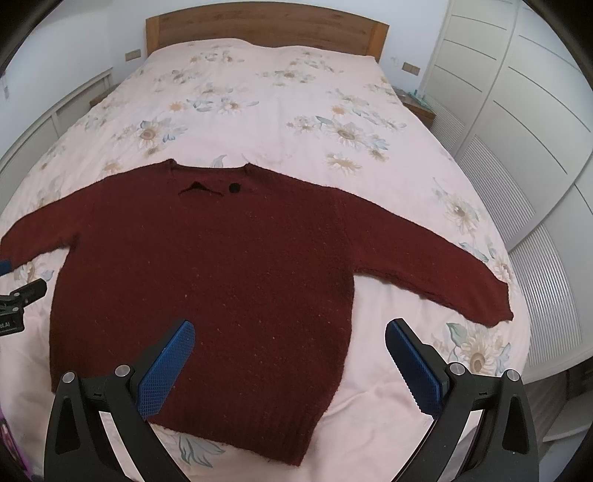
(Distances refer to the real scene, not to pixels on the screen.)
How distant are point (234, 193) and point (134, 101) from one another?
826 millimetres

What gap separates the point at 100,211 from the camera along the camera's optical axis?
12.68 inches

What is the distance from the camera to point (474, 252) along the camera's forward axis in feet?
1.330

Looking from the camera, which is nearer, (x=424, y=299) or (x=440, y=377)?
(x=440, y=377)

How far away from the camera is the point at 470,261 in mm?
378

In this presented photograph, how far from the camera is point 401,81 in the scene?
1.382m

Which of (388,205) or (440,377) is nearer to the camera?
(440,377)

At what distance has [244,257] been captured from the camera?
1.053 ft

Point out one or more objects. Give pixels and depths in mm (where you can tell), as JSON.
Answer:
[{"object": "small bedside table", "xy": [418, 108], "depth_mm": 1277}, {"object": "dark red knitted sweater", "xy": [208, 281], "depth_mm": 295}, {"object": "wooden headboard", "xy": [267, 26]}]

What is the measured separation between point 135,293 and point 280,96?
77.4 centimetres

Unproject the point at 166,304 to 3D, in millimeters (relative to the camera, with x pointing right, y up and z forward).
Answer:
(-168, -69, 268)

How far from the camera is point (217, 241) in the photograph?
32.9 cm

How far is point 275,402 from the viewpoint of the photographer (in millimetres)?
223

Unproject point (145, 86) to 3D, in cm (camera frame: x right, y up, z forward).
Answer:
(-73.2, 82.8, 72.5)

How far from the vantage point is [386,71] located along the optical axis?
1.313 meters

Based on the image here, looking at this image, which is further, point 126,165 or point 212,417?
point 126,165

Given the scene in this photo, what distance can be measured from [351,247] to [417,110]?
166.6 cm

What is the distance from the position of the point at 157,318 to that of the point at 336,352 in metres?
0.236
